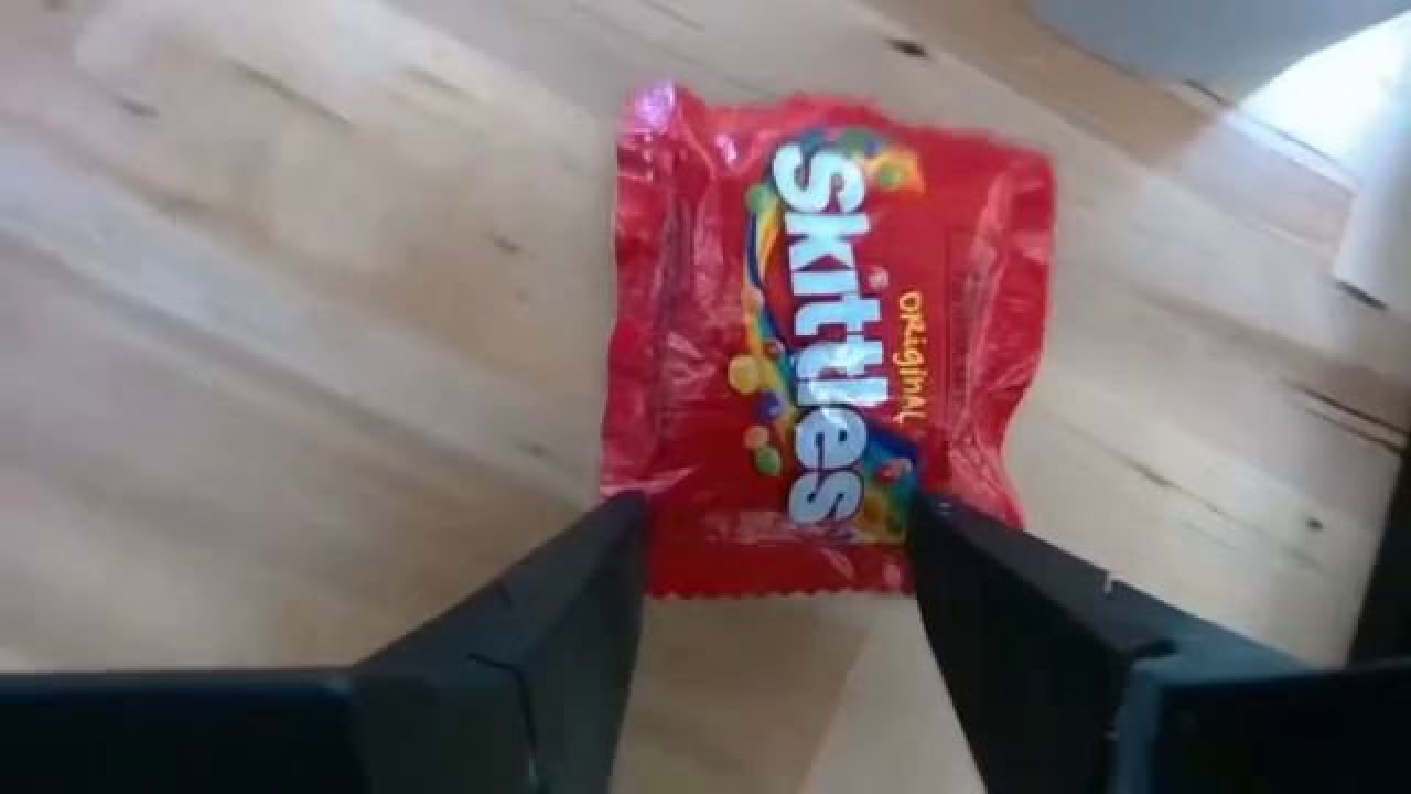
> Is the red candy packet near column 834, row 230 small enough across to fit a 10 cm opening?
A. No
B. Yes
B
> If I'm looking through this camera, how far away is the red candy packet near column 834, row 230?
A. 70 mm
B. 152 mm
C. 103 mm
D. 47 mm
C
